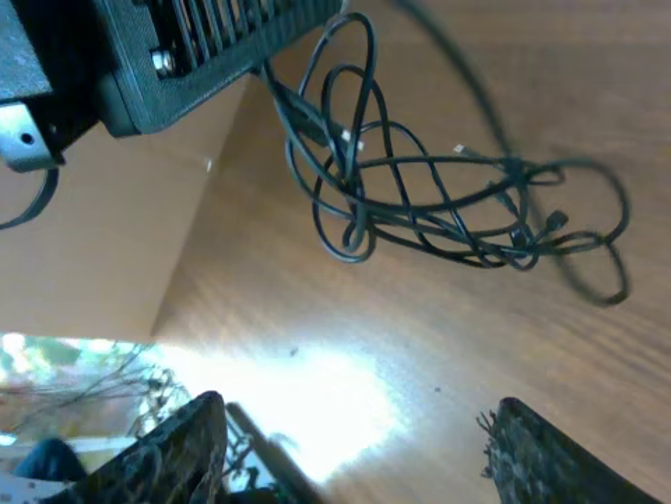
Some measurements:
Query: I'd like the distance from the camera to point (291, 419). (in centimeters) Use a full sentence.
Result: Point (291, 419) has a depth from the camera of 61.3 cm.
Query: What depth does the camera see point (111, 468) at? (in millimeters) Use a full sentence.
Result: In this image, the depth of point (111, 468) is roughly 64 mm.
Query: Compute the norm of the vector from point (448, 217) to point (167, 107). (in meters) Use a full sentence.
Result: Point (167, 107) lies at a distance from point (448, 217) of about 0.400 m.
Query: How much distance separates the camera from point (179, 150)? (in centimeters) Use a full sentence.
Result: Along the camera's viewing axis, point (179, 150) is 89.6 cm out.
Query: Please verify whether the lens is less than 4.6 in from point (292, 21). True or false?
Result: false
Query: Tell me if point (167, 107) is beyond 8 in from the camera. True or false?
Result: false
